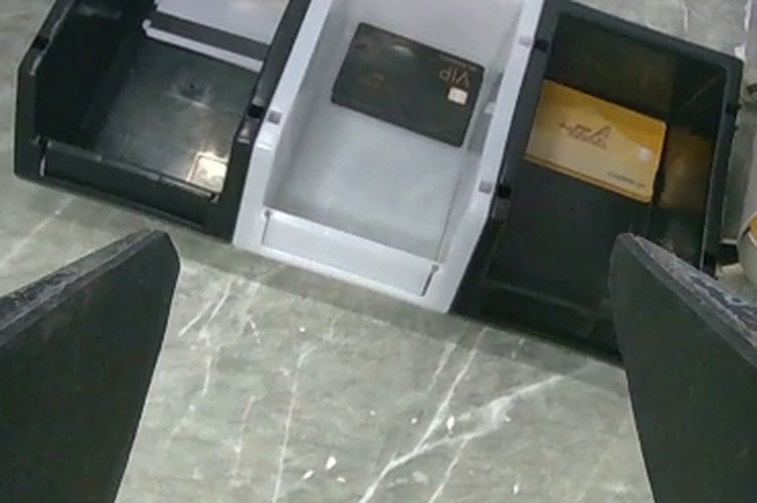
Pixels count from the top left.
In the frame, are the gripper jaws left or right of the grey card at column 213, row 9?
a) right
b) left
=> a
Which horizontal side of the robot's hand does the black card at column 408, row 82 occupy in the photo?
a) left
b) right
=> a
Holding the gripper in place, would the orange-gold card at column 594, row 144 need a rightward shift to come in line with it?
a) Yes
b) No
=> b
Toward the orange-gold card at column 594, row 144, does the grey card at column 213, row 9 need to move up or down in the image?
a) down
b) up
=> a
